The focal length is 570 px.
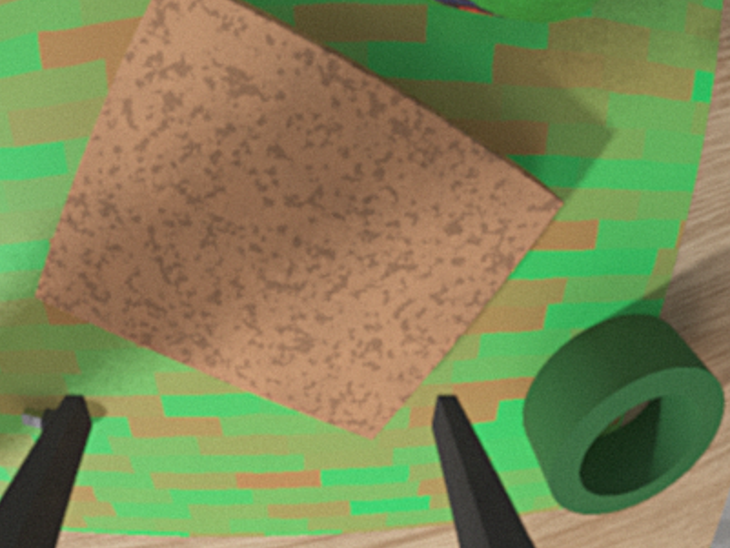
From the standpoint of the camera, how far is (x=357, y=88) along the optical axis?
0.618ft

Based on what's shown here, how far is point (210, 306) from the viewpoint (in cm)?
22.3

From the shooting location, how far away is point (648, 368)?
0.808 feet

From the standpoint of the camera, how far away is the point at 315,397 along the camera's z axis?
0.826 feet

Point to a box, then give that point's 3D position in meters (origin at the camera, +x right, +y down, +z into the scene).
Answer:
[283, 213], at (-0.030, -0.022, 0.208)

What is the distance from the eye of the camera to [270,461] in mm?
307

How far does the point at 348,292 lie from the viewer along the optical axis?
22.7 centimetres

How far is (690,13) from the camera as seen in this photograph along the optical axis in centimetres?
21.0

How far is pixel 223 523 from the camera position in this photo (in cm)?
33.2

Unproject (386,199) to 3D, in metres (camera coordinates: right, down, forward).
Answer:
(0.008, -0.028, 0.210)

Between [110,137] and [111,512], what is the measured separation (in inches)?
10.06

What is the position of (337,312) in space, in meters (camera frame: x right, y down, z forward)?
(-0.011, 0.016, 0.231)
